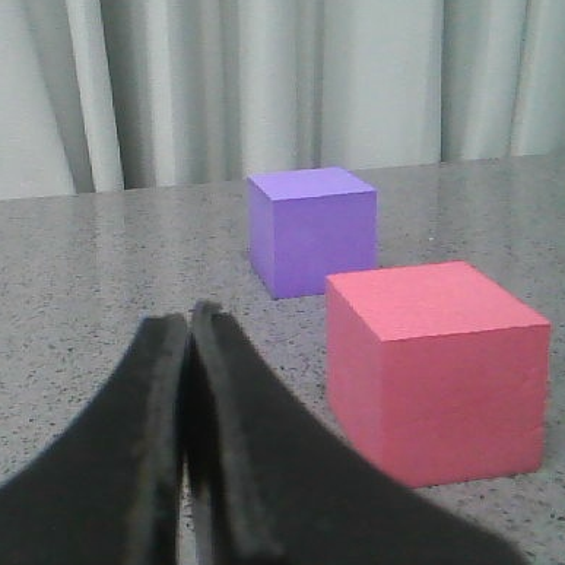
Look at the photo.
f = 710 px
**With scissors working up from the picture's bottom, which of the pink-red cube at (435, 352) or the purple cube at (311, 216) do they reach first?**
The pink-red cube

**A curtain is raised over the photo from its bottom edge. Which of the purple cube at (311, 216) or the pink-red cube at (435, 352) gets covered first?**
The pink-red cube

**Consider two claims. First: the pink-red cube at (435, 352) is farther from the lens than the purple cube at (311, 216). Second: the purple cube at (311, 216) is farther from the lens than the pink-red cube at (435, 352). Which one is wrong, the second claim or the first claim?**
The first claim

**A puck slides from the pink-red cube at (435, 352) horizontally toward the right border of the image. Will it go over the image's central vertical line?**
No

